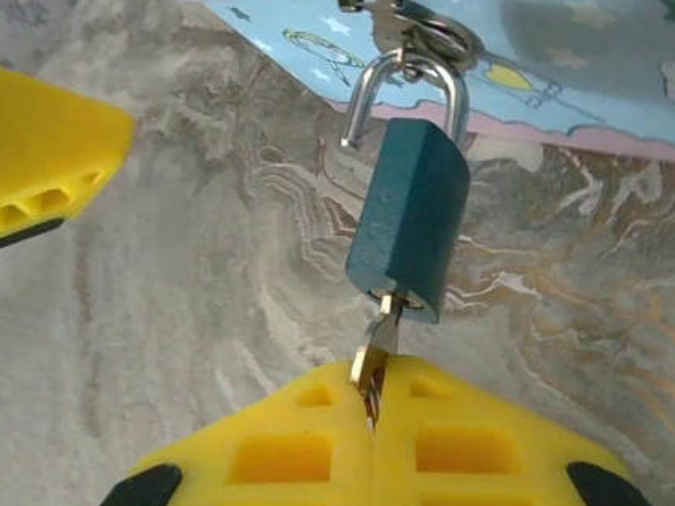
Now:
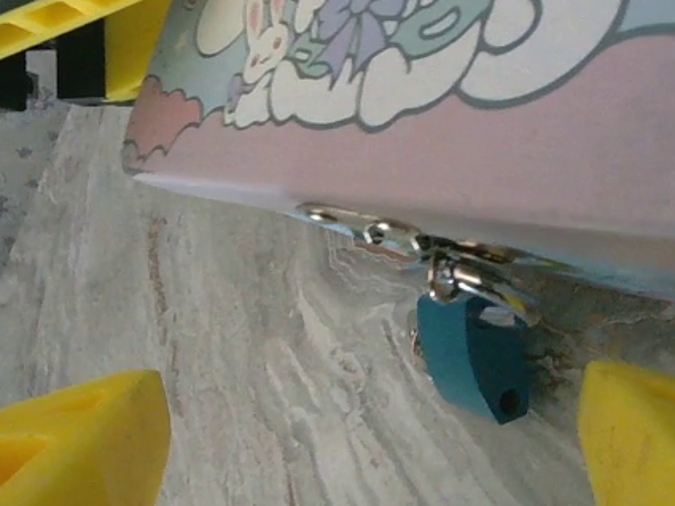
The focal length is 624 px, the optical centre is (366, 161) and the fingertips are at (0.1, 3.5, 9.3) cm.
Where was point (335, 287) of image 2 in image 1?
[307, 278]
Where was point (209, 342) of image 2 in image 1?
[143, 352]
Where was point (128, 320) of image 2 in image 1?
[39, 336]
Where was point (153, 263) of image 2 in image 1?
[79, 272]
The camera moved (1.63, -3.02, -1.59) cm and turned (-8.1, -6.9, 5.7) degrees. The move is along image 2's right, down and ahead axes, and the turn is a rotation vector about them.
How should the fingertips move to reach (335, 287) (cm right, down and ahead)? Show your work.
In image 1: (307, 278)
Lens distortion: small
Corrected for the turn = (307, 278) rotated by (8.1, 6.9, -5.7) degrees = (390, 190)
Disparity in y = 190 − 287 = -97 px
Pixels from centre = 190 − 161 = 29 px
Depth = (focal length × move down − pixels from centre × move ahead) ÷ disparity = (624 × (-3.02) − 29 × (-1.59)) ÷ (-97) = (-1884.48 − (-46.11)) ÷ (-97) = -1838.37 ÷ (-97) = 19.0 cm
Right of the camera = (x − centre x) × depth ÷ focal length = (335 − 366) × 19.0 ÷ 624 = -0.9 cm
Down from the camera = (y − centre y) × depth ÷ focal length = (287 − 161) × 19.0 ÷ 624 = 3.8 cm
Offset = (right, down, depth) − fingertips = (-0.9, 3.8, 19.0) − (0.1, 3.5, 9.3) = (-1.0, 0.3, 9.7) cm
Between the fingers? no
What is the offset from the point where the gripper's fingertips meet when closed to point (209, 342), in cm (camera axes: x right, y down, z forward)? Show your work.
In image 1: (143, 352)
Lens distortion: small
Corrected for the turn = (143, 352) rotated by (8.1, 6.9, -5.7) degrees = (245, 270)
Disparity in y = 270 − 342 = -72 px
Pixels from centre = 270 − 161 = 109 px
Depth = (focal length × move down − pixels from centre × move ahead) ÷ disparity = (624 × (-3.02) − 109 × (-1.59)) ÷ (-72) = (-1884.48 − (-173.31)) ÷ (-72) = -1711.17 ÷ (-72) = 23.8 cm
Right of the camera = (x − centre x) × depth ÷ focal length = (209 − 366) × 23.8 ÷ 624 = -6.0 cm
Down from the camera = (y − centre y) × depth ÷ focal length = (342 − 161) × 23.8 ÷ 624 = 6.9 cm
Offset = (right, down, depth) − fingertips = (-6.0, 6.9, 23.8) − (0.1, 3.5, 9.3) = (-6.1, 3.4, 14.5) cm
Between the fingers? no
